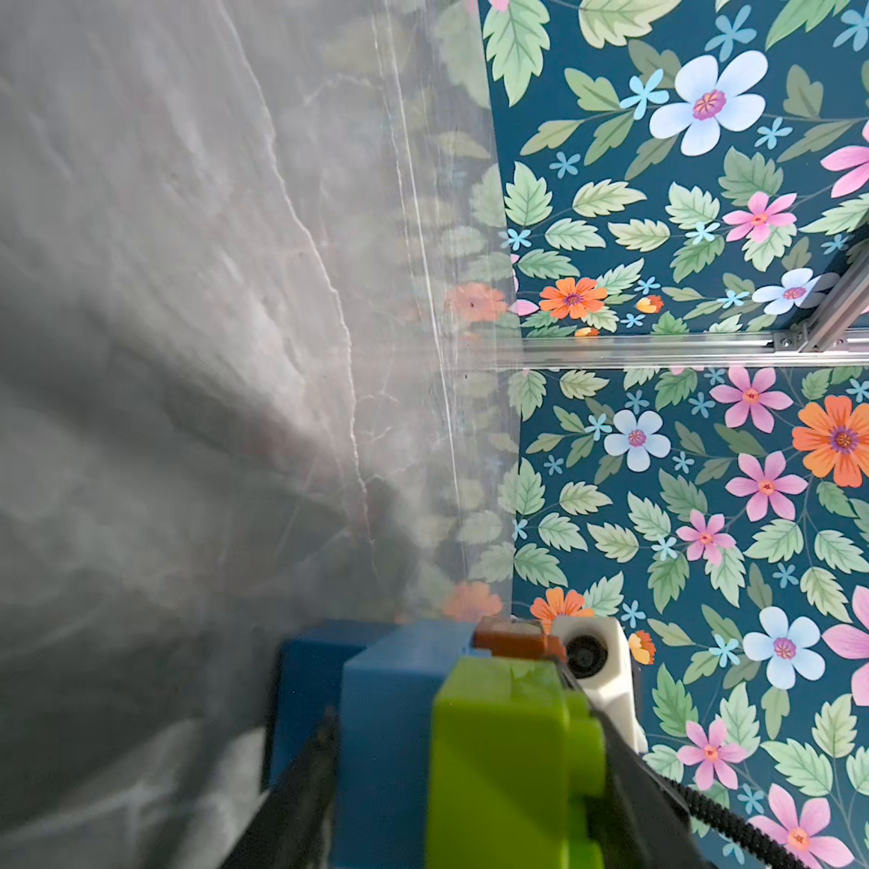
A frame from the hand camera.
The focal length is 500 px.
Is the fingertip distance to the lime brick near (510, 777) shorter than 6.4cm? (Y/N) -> Y.
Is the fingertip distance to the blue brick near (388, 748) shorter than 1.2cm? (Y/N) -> N.
